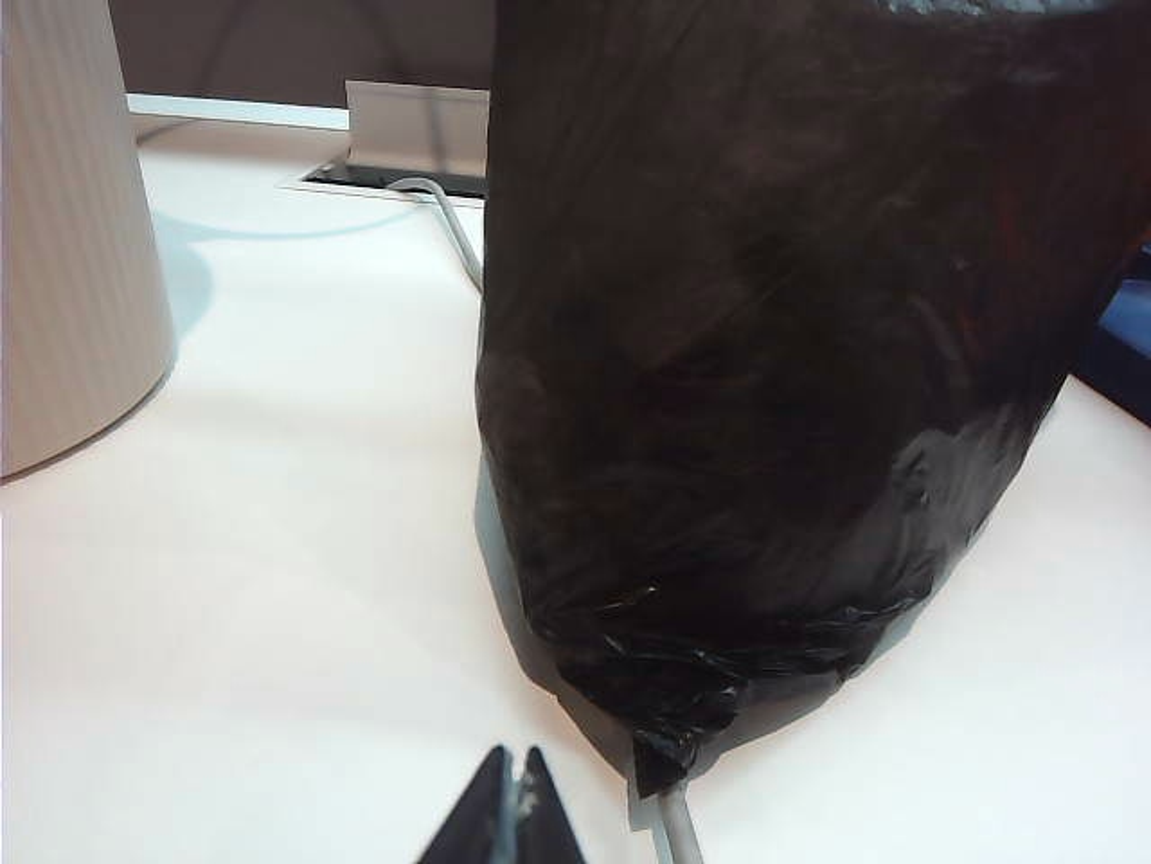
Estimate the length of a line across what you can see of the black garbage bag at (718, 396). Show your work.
Physical span ≈ 20.1 cm
Endpoints: (479, 396), (1052, 396)
Apparent span = 1052 - 479 = 573 px
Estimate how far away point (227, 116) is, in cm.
76.0
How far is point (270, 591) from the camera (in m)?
0.28
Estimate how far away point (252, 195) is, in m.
0.61
